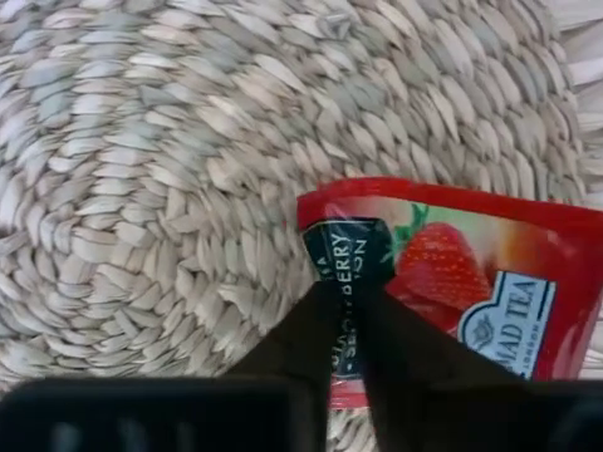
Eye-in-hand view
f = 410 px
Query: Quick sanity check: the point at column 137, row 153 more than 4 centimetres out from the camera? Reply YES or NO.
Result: YES
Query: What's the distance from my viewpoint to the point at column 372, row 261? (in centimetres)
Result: 9.4
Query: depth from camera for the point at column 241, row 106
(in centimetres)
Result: 9.2
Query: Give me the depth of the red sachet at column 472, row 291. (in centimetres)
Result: 9.3
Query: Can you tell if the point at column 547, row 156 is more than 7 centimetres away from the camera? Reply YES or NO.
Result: YES
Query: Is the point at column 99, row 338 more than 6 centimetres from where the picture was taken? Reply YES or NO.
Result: YES
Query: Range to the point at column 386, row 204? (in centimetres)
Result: 9.2
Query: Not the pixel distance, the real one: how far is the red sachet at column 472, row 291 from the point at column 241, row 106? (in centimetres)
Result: 6.8
